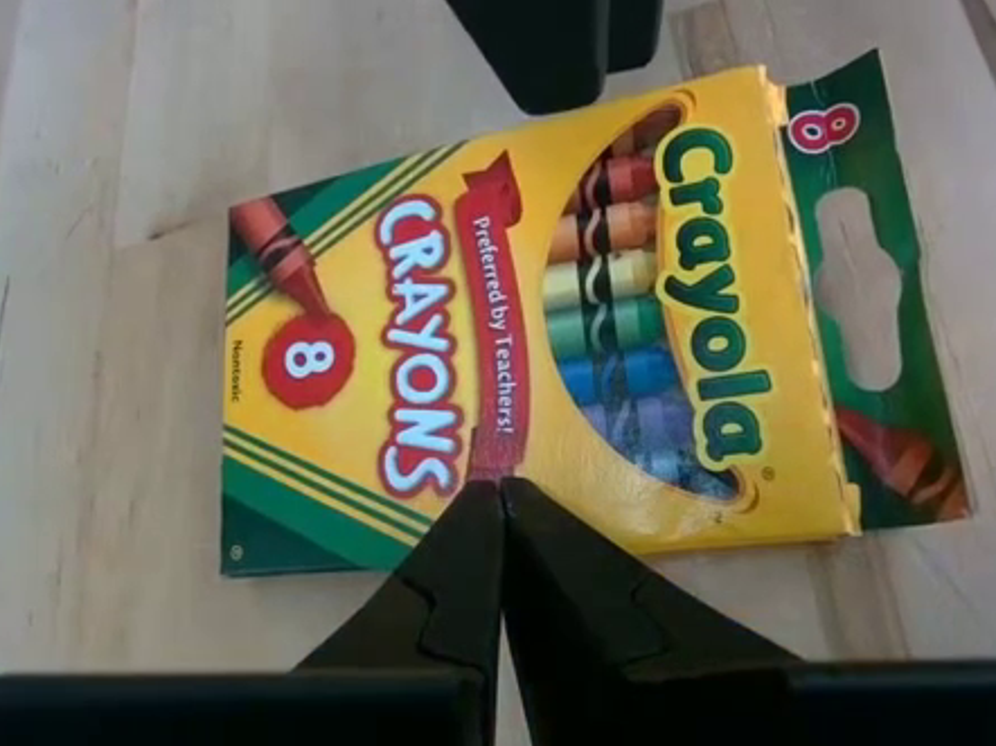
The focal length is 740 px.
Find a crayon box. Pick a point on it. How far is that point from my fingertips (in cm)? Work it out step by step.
Where the fingertips would meet: at (514, 524), depth ≈ 10.9 cm
Crayon box: at (521, 300), depth ≈ 10.5 cm
Ahead = object depth - fingertip depth = 10.5 - 10.9 = -0.4 cm
Right of the fingertips ≈ 0.1 cm
Down from the fingertips ≈ -3.2 cm
Straight-line distance = √(ahead² + right² + down²) = √((-0.4)² + 0.1² + (-3.2)²) = 3.2 cm
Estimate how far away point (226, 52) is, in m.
0.16
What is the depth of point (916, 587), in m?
0.09
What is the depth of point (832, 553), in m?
0.09
